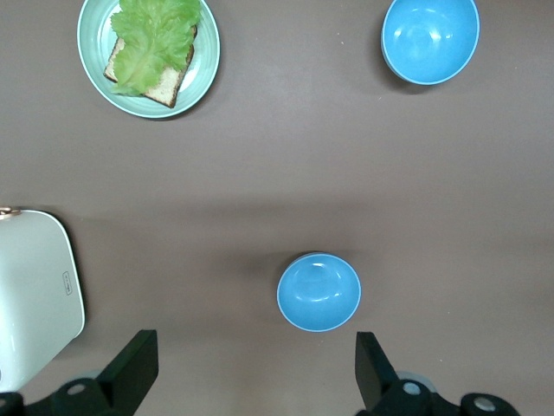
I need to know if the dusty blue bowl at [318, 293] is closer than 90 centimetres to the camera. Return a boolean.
True
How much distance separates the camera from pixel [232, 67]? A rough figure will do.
About 50 centimetres from the camera.
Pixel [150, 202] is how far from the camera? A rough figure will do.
It's roughly 54 centimetres from the lens.
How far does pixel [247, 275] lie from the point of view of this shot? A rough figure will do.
Looks like 58 centimetres.
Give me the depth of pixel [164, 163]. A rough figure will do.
That's 53 centimetres.
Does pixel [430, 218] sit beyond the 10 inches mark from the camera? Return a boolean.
True
